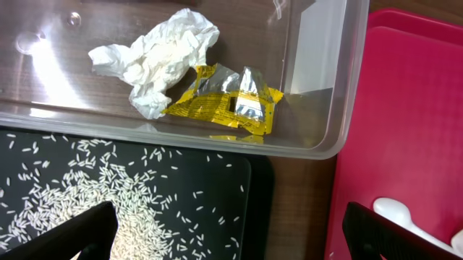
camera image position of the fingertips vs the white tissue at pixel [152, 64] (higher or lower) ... Lower.
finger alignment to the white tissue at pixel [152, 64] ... 6.5 cm left, 3.6 cm up.
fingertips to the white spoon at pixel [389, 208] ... 25.9 cm.
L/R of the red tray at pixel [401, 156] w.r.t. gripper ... Right.
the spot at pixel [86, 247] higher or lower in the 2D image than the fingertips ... Lower.
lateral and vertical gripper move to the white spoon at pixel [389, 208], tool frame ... 18.3 cm right, 12.7 cm down.
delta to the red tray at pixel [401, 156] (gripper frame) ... 20.4 cm right, 7.8 cm down, 16.7 cm forward.
